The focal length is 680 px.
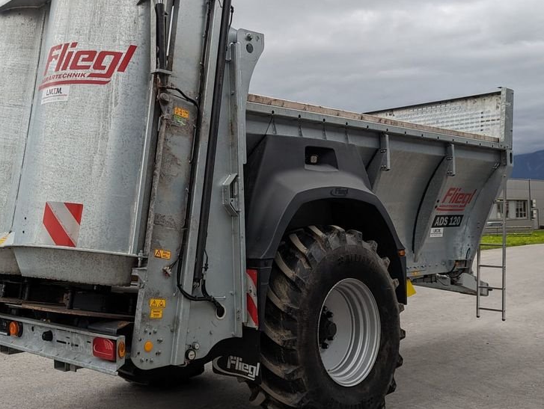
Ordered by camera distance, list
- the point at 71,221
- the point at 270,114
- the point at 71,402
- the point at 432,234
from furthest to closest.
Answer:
the point at 432,234, the point at 71,402, the point at 270,114, the point at 71,221

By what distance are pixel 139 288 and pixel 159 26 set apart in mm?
1506

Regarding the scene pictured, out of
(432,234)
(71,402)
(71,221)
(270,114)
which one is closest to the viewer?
(71,221)

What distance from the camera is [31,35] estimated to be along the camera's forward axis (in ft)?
14.7

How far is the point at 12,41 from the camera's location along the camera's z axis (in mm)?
4512

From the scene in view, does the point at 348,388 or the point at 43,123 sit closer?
the point at 43,123

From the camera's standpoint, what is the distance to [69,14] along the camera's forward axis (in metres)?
4.01

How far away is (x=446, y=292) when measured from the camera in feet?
44.0

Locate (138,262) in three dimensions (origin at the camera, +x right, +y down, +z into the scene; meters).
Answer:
(-0.75, 0.32, 3.78)

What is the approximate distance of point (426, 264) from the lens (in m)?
7.25

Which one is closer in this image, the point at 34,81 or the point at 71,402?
the point at 34,81

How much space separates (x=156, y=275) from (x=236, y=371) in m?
1.02

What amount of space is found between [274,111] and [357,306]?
1.64 m

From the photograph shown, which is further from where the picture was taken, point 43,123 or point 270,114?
point 270,114

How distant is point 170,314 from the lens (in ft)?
12.8

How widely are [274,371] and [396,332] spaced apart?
1.28 metres

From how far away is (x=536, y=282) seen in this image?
48.9ft

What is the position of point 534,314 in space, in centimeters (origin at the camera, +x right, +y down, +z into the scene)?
(393, 165, 1071)

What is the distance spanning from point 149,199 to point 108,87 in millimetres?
704

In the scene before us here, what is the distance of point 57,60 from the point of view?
13.1 feet

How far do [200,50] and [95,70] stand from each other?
658mm

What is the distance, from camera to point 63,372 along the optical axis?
21.7 feet

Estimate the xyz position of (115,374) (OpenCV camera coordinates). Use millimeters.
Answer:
(-884, 961, 3794)
